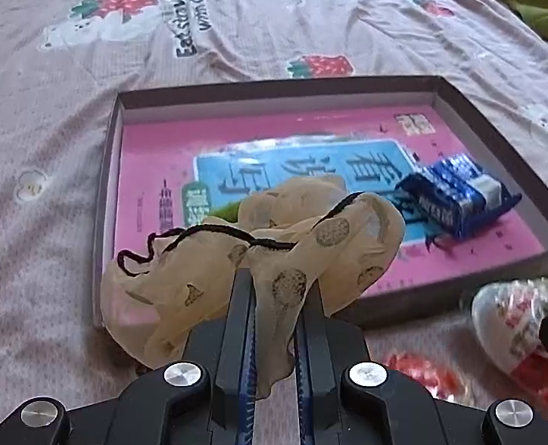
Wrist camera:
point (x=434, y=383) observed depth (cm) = 17
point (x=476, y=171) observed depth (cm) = 31
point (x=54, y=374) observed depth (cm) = 22
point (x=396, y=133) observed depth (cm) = 38
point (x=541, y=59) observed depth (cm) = 51
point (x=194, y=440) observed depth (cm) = 7
